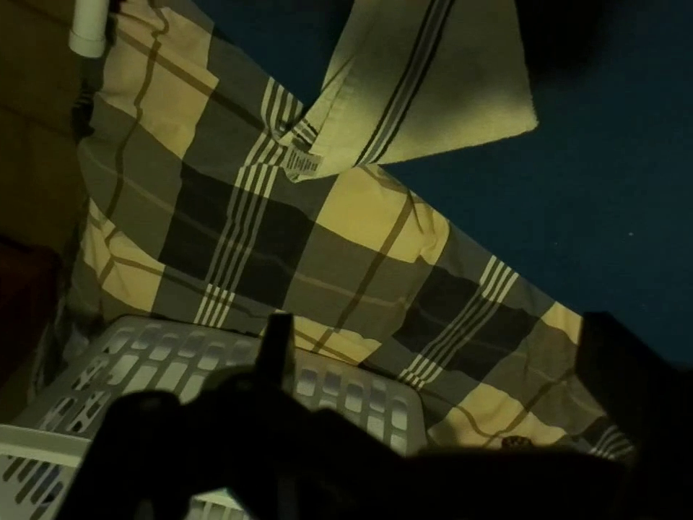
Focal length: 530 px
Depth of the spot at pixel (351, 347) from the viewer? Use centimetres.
71.8

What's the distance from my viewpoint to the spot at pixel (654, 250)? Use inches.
19.0

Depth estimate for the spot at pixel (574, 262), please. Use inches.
20.0

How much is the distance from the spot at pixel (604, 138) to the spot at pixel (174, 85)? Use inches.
15.8

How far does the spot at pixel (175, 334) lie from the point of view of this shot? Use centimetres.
72.2

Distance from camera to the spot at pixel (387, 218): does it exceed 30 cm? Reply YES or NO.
YES

